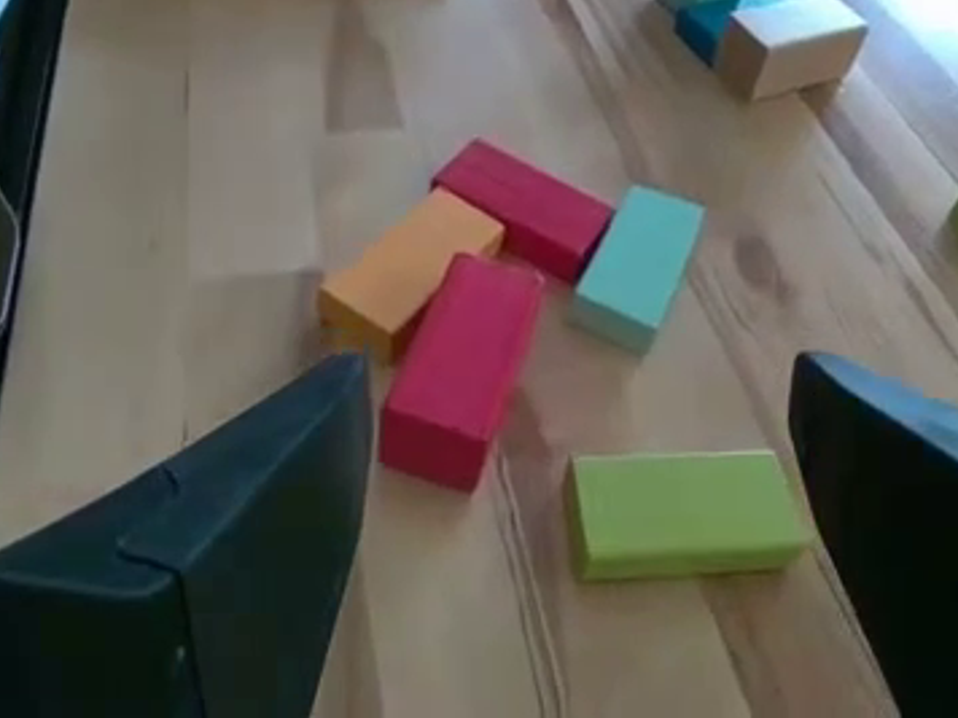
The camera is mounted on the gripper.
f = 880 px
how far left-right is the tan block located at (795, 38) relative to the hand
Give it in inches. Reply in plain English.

Centering the tool tip on the tan block located at (795, 38) calls for a sideways translation of 4.3 in to the right.

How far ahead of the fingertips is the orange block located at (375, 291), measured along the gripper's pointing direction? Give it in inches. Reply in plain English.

Counting only the direction the gripper points, the orange block located at (375, 291) is ahead of the jaw tips by 5.9 in.

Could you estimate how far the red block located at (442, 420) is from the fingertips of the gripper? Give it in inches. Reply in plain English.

The gap between the jaw tips and the red block located at (442, 420) is about 4.9 in.

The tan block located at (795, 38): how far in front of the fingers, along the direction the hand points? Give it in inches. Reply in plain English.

Along the tool axis, the tan block located at (795, 38) sits beyond the tool tip by 11.2 in.

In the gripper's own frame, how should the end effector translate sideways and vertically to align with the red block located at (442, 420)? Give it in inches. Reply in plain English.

The alignment correction needed for the red block located at (442, 420) in the gripper frame is 1.1 in to the left and 2.7 in down.

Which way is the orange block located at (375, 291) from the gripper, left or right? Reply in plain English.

With respect to the fingers, the orange block located at (375, 291) is located on the left.

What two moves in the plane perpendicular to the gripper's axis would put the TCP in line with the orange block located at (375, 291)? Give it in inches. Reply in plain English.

The sideways and vertical offset from the gripper's axis to the orange block located at (375, 291) is 2.1 in to the left and 2.1 in down.

